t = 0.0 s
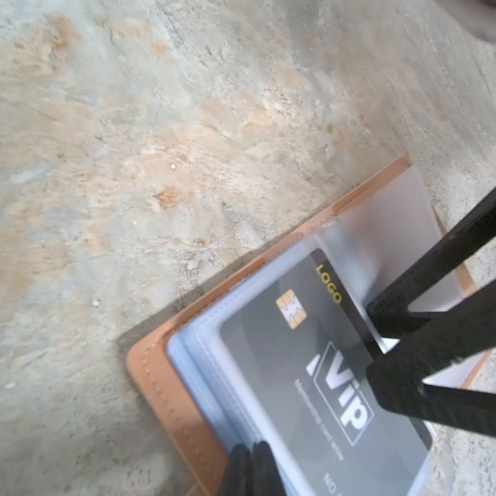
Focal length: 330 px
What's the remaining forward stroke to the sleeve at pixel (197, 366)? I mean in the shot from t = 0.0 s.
1.3 cm
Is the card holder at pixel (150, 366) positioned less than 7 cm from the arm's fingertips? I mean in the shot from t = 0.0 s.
yes
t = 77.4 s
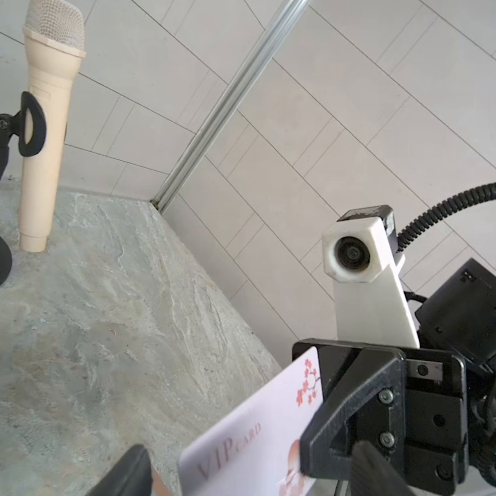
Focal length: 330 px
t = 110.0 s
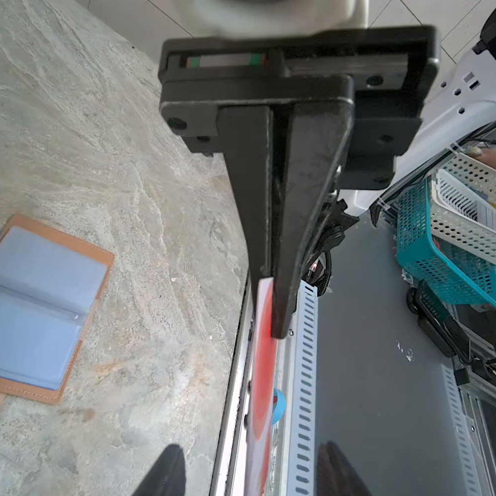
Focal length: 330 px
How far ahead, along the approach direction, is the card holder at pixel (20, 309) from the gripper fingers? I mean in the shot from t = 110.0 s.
19.6 cm
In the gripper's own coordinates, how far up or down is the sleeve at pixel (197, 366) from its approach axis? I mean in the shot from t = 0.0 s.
1.9 cm up
